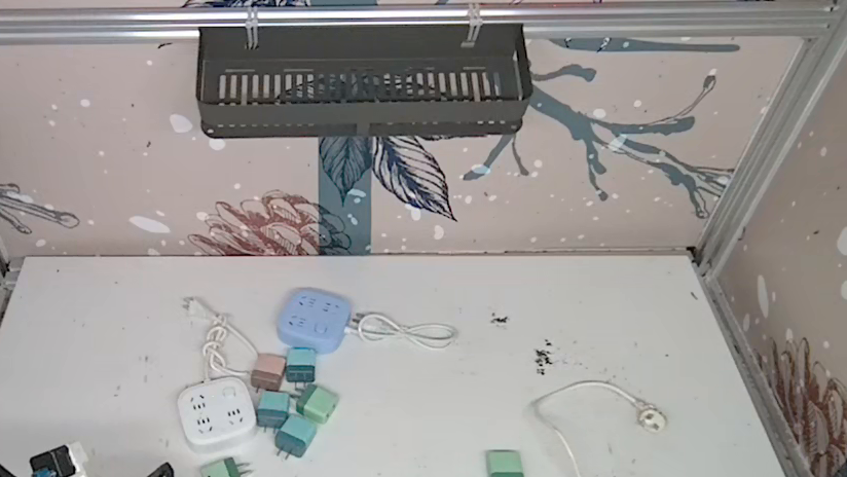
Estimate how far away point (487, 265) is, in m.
1.25
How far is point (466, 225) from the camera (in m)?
1.23
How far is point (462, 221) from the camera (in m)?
1.23
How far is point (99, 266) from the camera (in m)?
1.24
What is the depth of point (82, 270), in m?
1.23
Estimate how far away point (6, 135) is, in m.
1.10
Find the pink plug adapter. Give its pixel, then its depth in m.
(269, 366), 1.079 m
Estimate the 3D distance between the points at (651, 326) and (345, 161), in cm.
53.4
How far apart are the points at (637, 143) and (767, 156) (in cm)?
18.7
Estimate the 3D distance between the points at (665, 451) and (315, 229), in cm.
62.2
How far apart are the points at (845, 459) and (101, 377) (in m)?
1.00
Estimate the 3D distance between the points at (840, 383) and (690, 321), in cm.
23.9
